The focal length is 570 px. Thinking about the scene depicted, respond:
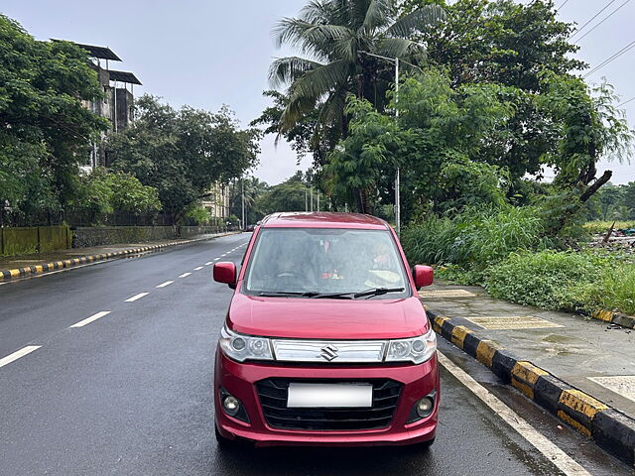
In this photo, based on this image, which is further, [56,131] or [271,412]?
[56,131]

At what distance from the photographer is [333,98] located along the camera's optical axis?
76.8 feet

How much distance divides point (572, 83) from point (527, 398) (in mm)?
9933

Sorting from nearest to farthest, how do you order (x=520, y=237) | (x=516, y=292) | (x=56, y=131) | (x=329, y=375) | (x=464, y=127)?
(x=329, y=375) → (x=516, y=292) → (x=520, y=237) → (x=464, y=127) → (x=56, y=131)

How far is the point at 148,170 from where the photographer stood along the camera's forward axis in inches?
1517

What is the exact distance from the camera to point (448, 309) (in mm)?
8516

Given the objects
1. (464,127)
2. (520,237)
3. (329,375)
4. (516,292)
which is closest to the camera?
(329,375)

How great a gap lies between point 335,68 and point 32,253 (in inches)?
543

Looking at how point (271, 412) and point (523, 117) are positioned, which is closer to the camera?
point (271, 412)

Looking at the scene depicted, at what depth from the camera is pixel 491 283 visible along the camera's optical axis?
10.4 m

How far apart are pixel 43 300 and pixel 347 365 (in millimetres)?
8659

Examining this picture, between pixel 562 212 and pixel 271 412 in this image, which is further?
pixel 562 212

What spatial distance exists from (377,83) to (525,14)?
23.0 ft

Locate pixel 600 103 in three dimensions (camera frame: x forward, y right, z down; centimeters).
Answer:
(1206, 603, -286)

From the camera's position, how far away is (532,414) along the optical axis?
4.45 meters

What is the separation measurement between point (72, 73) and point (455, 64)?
1529cm

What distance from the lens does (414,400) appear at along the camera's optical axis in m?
3.32

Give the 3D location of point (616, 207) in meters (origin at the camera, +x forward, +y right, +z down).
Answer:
(77.00, 40.63, -4.11)

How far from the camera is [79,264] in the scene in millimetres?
19391

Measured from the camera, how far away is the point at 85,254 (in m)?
22.3

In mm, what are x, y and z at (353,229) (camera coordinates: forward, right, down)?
(4723, 302, -70)

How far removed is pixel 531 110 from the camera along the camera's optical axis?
23.1 m

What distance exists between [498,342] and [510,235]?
645cm
